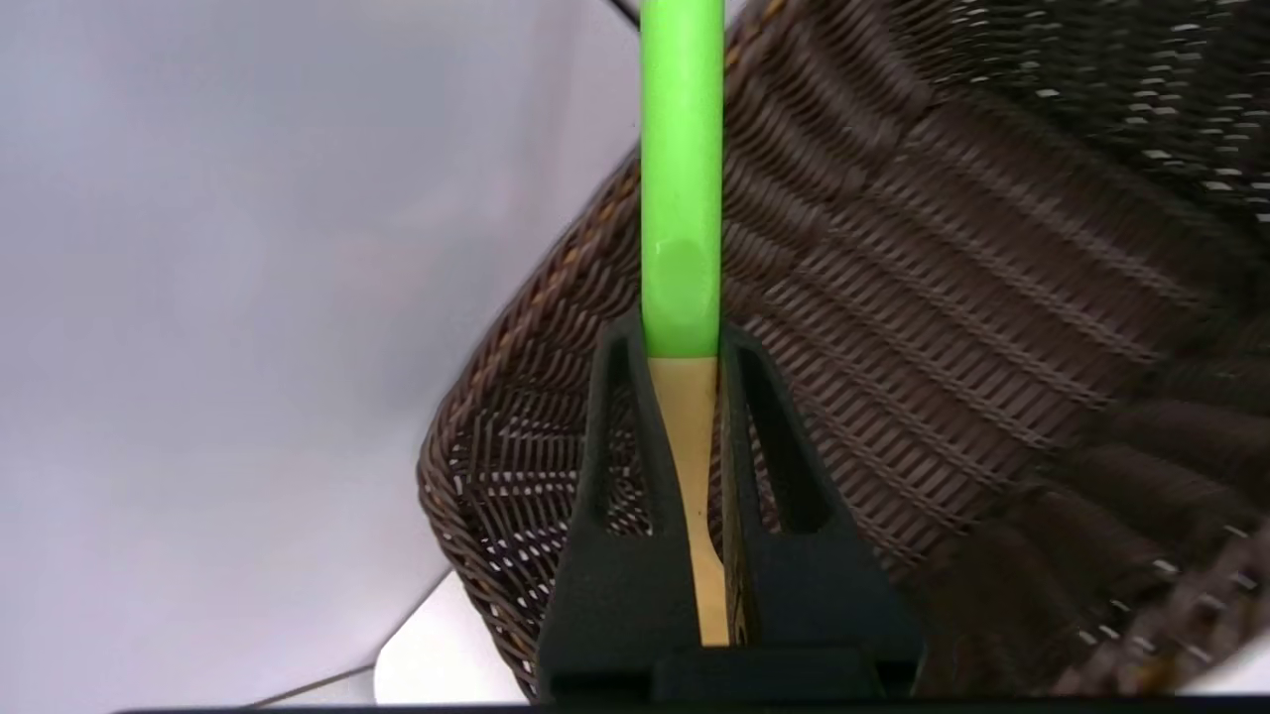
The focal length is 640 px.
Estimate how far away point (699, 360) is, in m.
0.115
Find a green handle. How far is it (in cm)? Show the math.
Position in the image: (690, 256)
Opposite edges: (642, 178), (721, 178)
Span in pixels = 721 − 642 = 79 px
Real span ≈ 1.4 cm
Depth = focal length × real span / span in pixels = 640 × 1.4 / 79 = 11.3 cm
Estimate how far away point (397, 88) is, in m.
0.158
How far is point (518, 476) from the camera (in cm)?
27.2
